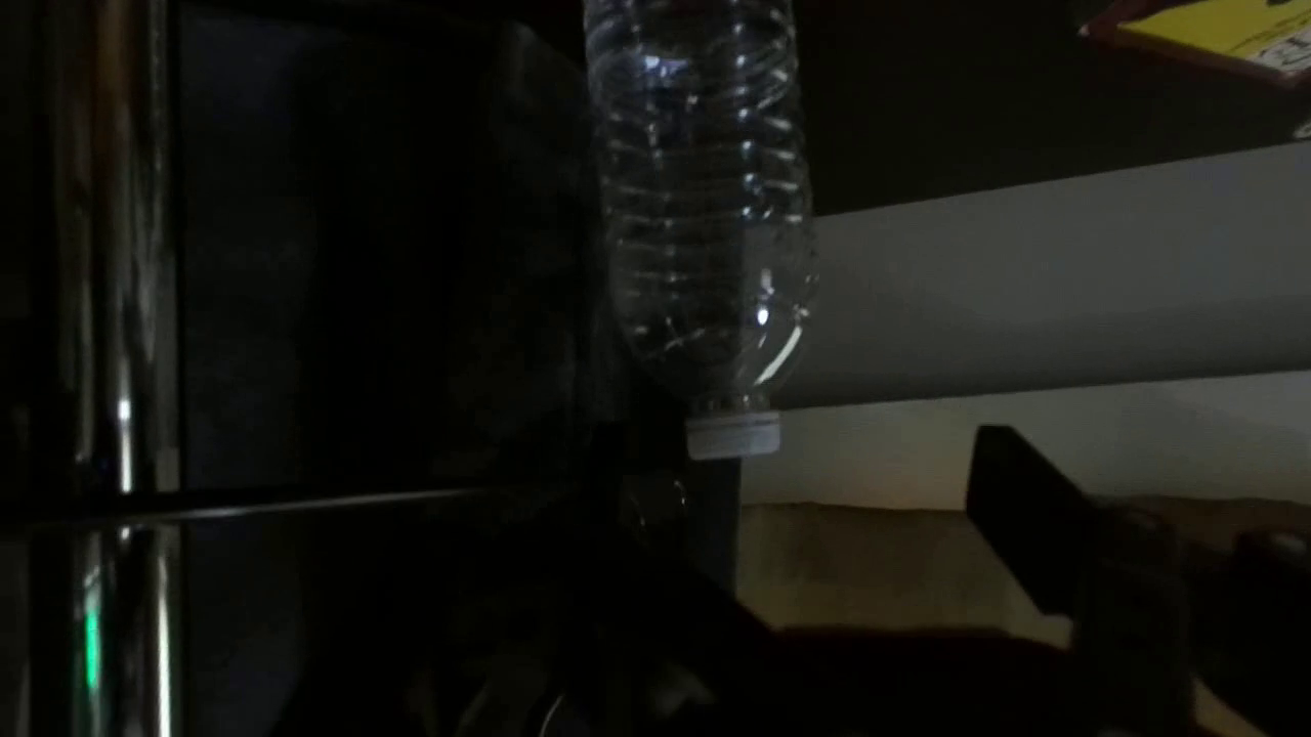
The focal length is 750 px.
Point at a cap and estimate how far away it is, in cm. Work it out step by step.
Pixel: (733, 435)
Opposite edges: (687, 440), (781, 432)
Apparent size = √((781 − 687)² + (440 − 432)²) = 94 px
Actual size ≈ 2.7 cm
Depth = focal length × actual size / apparent size = 750 × 2.7 / 94 = 21.5 cm
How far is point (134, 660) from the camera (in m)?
0.14
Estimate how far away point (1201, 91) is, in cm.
43.0
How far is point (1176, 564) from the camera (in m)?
0.11
